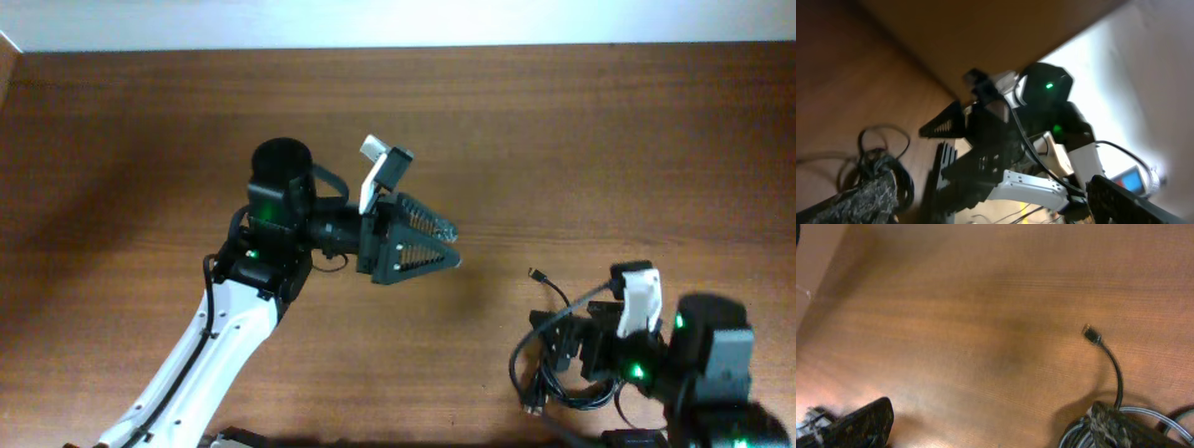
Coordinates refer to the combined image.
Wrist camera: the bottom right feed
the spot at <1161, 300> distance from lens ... 25 centimetres.
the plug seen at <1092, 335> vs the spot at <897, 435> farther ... The spot at <897, 435>.
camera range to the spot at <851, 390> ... 49 centimetres.
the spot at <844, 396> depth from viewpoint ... 50 centimetres.
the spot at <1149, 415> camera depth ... 22 centimetres.
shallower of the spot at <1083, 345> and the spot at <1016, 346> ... The spot at <1083, 345>.
